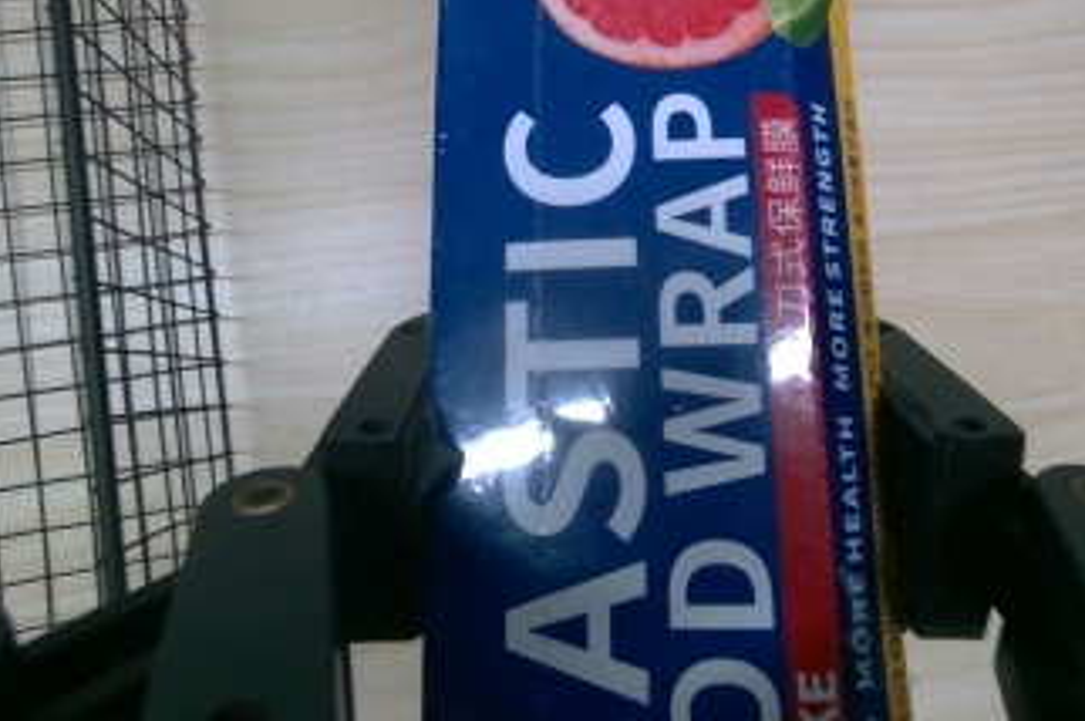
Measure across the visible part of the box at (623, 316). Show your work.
Actual span ≈ 4.9 cm
Opposite edges: (432, 316), (871, 316)
Apparent span = 871 − 432 = 439 px
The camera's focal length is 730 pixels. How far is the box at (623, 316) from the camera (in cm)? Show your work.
Distance = focal length × actual span / apparent span = 730 × 4.9 / 439 = 8.1 cm
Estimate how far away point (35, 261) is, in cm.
20.8
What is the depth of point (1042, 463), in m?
0.240
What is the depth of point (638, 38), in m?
0.087
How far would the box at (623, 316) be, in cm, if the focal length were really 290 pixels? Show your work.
Distance = focal length × actual span / apparent span = 290 × 4.9 / 439 = 3.2 cm
